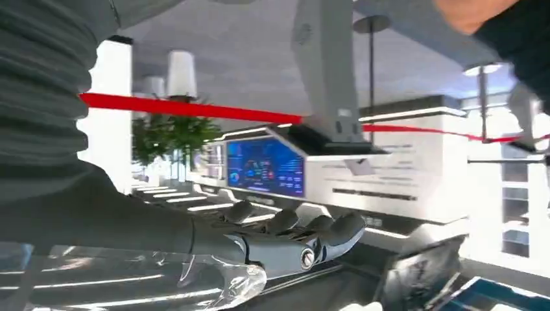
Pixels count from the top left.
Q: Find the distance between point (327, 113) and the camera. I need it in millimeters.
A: 1119 mm
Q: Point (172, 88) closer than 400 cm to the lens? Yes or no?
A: Yes
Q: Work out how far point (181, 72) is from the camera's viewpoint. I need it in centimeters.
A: 271.0 cm
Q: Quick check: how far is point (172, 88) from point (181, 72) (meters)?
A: 0.181 m
